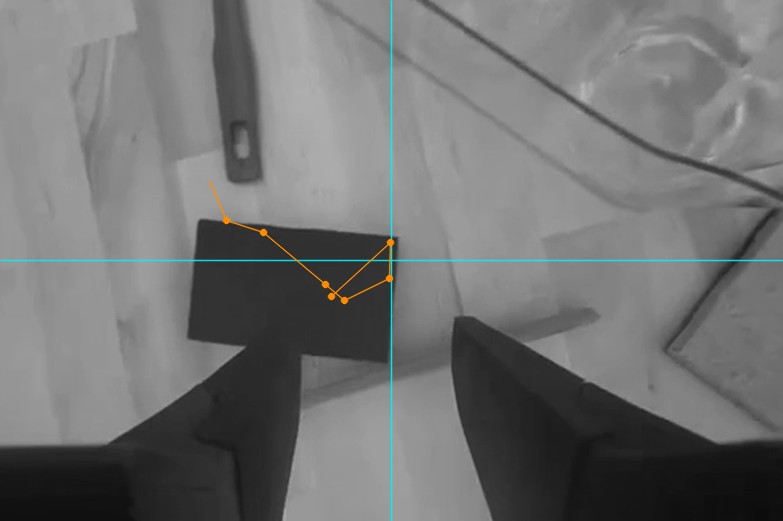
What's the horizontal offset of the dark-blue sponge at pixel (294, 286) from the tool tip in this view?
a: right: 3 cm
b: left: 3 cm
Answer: b
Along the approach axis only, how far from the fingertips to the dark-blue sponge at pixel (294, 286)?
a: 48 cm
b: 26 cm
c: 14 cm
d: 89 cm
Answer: c
